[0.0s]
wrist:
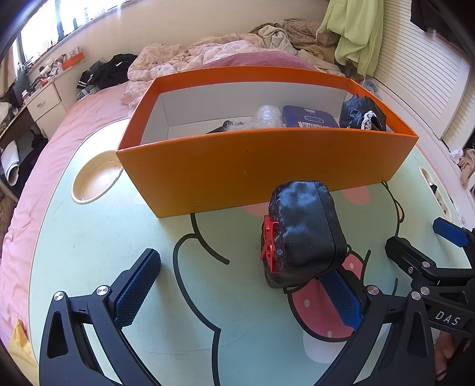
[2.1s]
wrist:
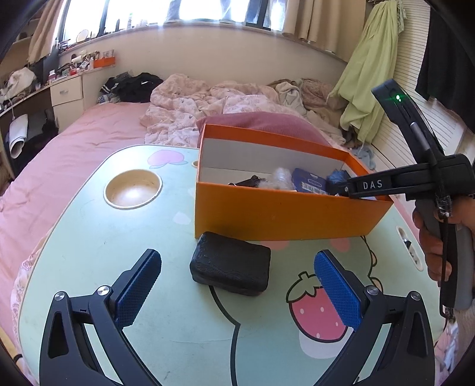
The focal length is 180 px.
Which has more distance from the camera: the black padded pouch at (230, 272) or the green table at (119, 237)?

green table

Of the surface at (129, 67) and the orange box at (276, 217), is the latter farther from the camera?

No

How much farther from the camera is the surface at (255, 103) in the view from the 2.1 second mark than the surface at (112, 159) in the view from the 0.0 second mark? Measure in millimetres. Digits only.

407

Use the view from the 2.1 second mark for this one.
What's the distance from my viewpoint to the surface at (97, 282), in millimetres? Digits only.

113

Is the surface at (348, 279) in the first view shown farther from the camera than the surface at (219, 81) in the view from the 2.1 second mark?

No

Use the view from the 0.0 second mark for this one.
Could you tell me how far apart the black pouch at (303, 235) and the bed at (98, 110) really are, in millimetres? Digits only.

985

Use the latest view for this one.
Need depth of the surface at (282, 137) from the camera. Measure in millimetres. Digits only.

241

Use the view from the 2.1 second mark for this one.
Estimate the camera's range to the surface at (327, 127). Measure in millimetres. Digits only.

987

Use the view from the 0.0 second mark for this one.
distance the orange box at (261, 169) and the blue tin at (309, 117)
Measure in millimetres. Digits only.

122

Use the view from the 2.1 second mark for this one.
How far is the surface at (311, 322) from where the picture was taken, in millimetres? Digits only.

122

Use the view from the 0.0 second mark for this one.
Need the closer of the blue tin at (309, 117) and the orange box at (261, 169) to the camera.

orange box

